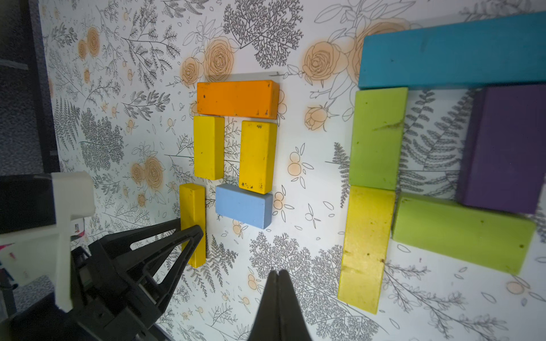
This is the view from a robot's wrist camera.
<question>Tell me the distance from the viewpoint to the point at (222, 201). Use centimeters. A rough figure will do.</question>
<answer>20 cm.</answer>
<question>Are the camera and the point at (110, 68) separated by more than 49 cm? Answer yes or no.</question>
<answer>No.</answer>
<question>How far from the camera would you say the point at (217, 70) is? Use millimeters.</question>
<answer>196 mm.</answer>
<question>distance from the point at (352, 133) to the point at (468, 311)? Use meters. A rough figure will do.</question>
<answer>0.13 m.</answer>
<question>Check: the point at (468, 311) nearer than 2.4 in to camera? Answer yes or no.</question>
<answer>No.</answer>
